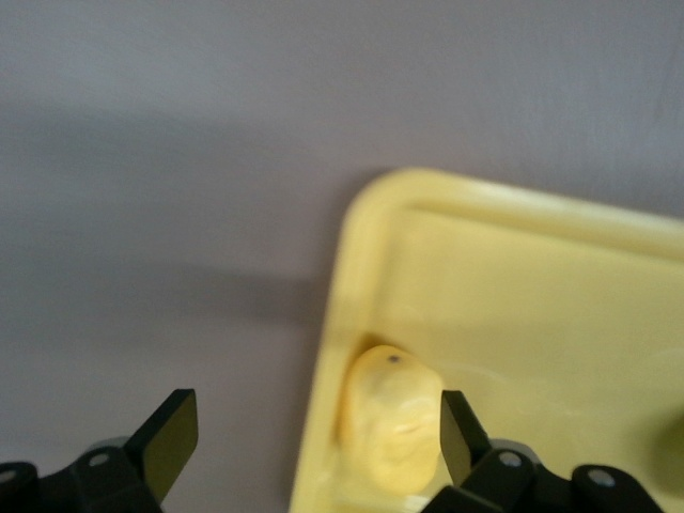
How far off is the potato at (392,418) from whoever took this picture? (Unit: cm)
23.9
Distance, the potato at (392,418) to the spot at pixel (65,399)? (Unit: cm)
23.2
Determine whether the spot at pixel (288,369) or the spot at pixel (140,125) is closer to the camera.
spot at pixel (140,125)
Estimate the distance between the camera and the spot at pixel (232,242). (Unit: cm)
24.6
